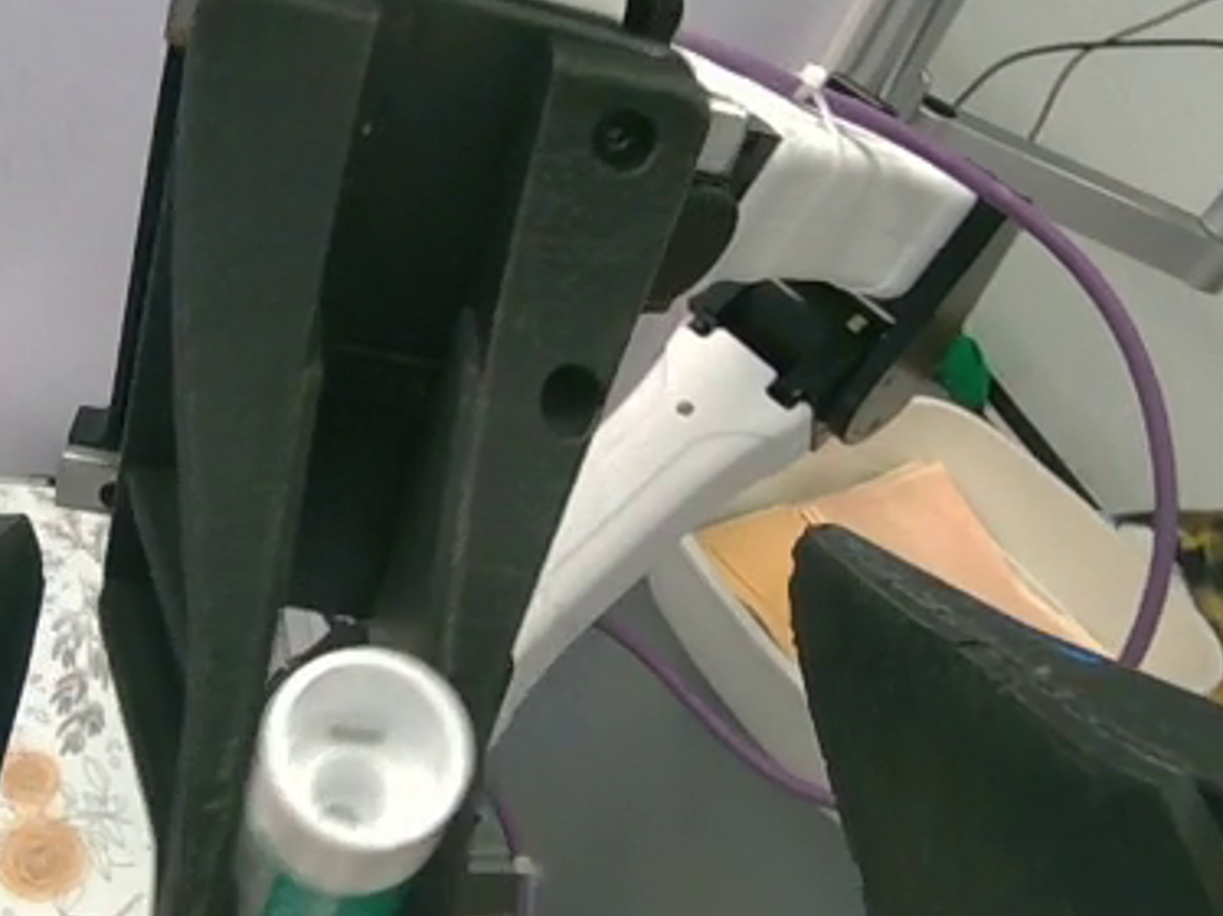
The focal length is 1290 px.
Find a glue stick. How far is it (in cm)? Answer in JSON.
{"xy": [364, 763], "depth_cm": 11.7}
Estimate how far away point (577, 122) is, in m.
0.16
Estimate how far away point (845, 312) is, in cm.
50.2
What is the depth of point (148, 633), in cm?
18.9
